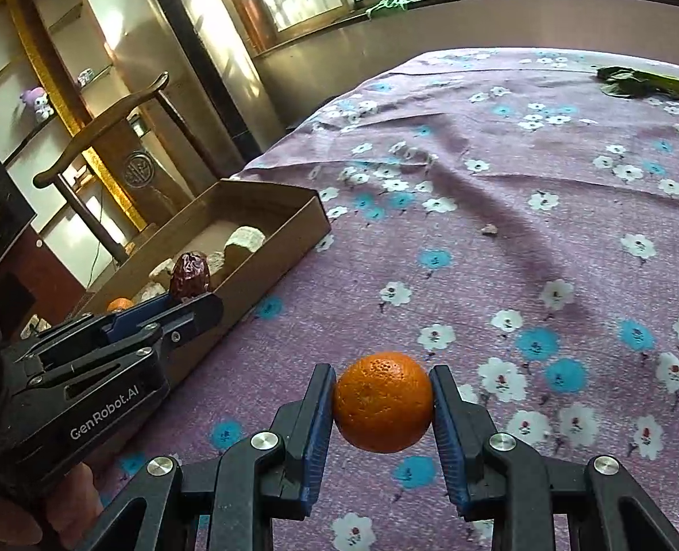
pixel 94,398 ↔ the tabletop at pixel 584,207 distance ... 30 cm
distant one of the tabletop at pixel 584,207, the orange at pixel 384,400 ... the tabletop
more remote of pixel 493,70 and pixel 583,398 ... pixel 493,70
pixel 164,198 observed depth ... 83 cm
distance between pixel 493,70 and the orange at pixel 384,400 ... 57 cm
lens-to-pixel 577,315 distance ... 15 cm
